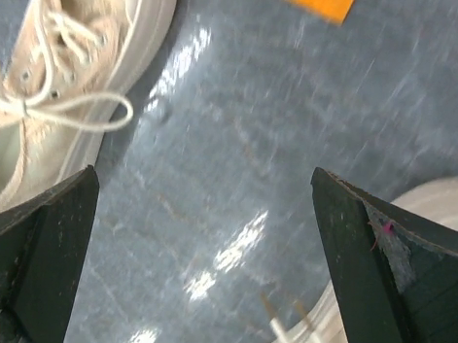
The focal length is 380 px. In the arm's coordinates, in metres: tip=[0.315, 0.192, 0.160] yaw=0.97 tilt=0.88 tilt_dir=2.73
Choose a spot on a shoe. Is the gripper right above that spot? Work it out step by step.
Shoe: at (99, 12)
Where the gripper would land: (247, 150)
Gap right in the picture ≈ -0.102 m
Gap up in the picture ≈ 0.102 m
Picture right, in the arm's axes = (cos(yaw), sin(yaw)) = (cos(0.97), sin(0.97)) = (0.565, 0.825)
Picture up, in the arm's axes = (-sin(yaw), cos(yaw)) = (-0.825, 0.565)
Move = gap right × picture right + gap up × picture up = -0.102 × (0.565, 0.825) + 0.102 × (-0.825, 0.565) = (-0.142, -0.027) m
Goal = tip + move = (0.315, 0.192) + (-0.142, -0.027) = (0.173, 0.165) m
Length of the move = √((-0.142)² + (-0.027)²) = 0.145 m
Lined up (within 0.02 m)? 0.145 ≥ 0.02, so no
